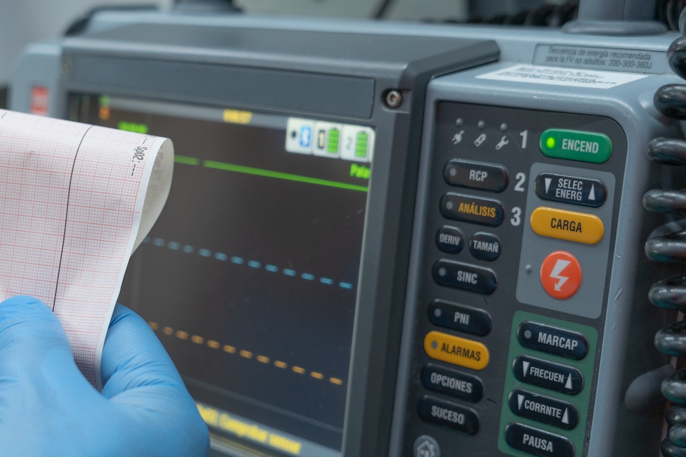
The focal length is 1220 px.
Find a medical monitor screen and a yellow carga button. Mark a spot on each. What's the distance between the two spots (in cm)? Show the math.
Medical monitor screen: pixel (254, 273), depth: about 54.8 cm
Yellow carga button: pixel (568, 225), depth: about 44.8 cm
Difference in the image plane: about 11.1 cm
Depth difference = 54.8 - 44.8 = 10.0 cm
Distance = sqrt(difference in the image plane^2 + depth difference^2) = sqrt(11.1^2 + 10.0^2) = 14.9 cm
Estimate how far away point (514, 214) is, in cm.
46.4
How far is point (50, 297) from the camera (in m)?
0.50
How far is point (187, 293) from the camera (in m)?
0.58
